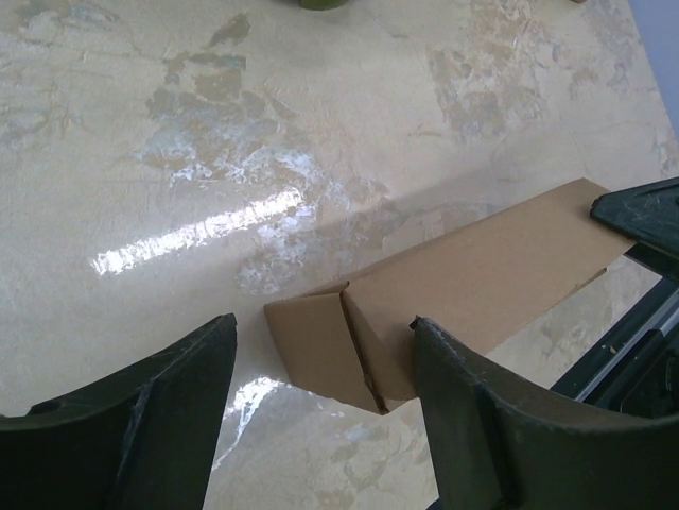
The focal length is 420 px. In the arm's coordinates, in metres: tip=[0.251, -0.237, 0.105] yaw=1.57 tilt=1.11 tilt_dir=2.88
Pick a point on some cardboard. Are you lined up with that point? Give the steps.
Cardboard: at (491, 275)
Where the gripper would land if it went straight down: (251, 332)
Offset right in the image ≈ 0.072 m
Offset up in the image ≈ 0.022 m
Image right, in the arm's axes = (cos(yaw), sin(yaw)) = (cos(1.57), sin(1.57)) = (0.001, 1.000)
Image up, in the arm's axes = (-sin(yaw), cos(yaw)) = (-1.000, 0.001)
Move = offset right × image right + offset up × image up = 0.072 × (0.001, 1.000) + 0.022 × (-1.000, 0.001) = (-0.022, 0.072) m
Target = tip + move = (0.251, -0.237) + (-0.022, 0.072) = (0.229, -0.165) m
Distance to move = √((-0.022)² + 0.072²) = 0.075 m
Lined up (within 0.02 m)? 0.075 ≥ 0.02, so no
